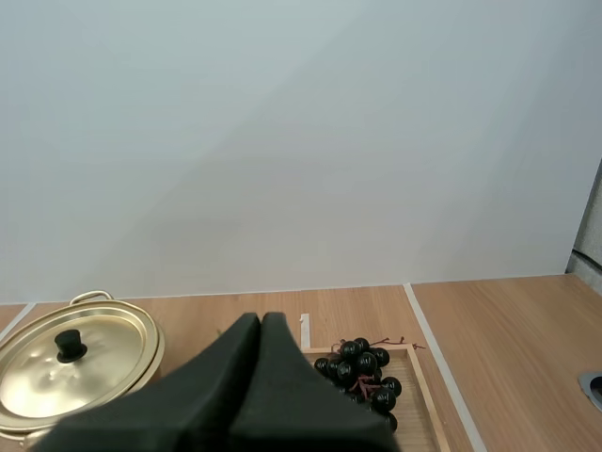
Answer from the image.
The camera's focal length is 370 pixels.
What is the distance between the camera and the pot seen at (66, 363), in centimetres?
36.8 cm or so.
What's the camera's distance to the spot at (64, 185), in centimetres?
Roughly 49.9 cm.
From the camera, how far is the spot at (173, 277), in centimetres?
Its depth is about 57.5 cm.
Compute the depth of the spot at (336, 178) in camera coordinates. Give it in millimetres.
I'd say 497 mm.
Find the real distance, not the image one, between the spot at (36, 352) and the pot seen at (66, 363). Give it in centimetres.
Just about 4.8 cm.
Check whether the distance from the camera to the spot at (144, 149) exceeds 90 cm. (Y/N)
N
